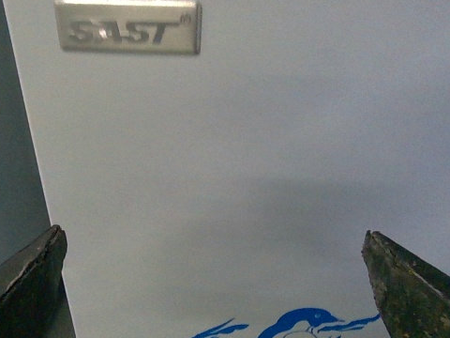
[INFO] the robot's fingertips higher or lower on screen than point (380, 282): higher
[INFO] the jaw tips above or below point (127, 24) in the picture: below
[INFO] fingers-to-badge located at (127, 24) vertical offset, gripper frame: up by 39 mm
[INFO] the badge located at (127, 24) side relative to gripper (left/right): left
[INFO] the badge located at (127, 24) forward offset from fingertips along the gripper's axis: 101 mm
